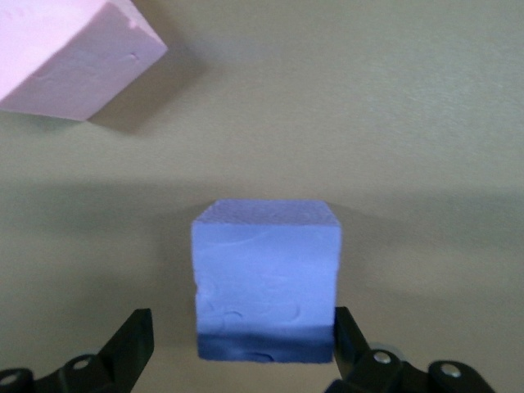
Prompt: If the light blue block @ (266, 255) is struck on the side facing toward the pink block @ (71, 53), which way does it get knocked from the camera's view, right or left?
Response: right

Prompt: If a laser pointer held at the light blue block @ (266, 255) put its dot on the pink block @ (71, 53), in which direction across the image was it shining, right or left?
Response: left

